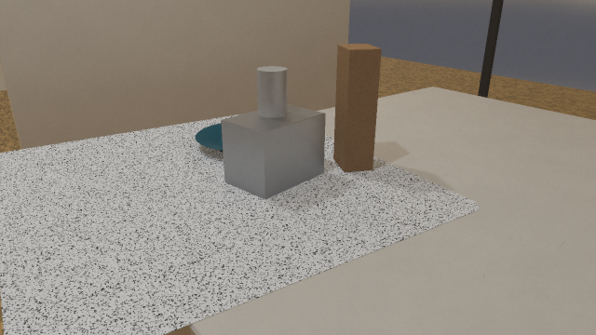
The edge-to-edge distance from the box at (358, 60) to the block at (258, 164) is 2.5cm.
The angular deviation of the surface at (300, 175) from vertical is 0°.
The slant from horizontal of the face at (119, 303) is 0°.
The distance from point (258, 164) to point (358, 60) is 16.8cm.
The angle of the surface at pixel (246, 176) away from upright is 0°.
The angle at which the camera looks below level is 22°.
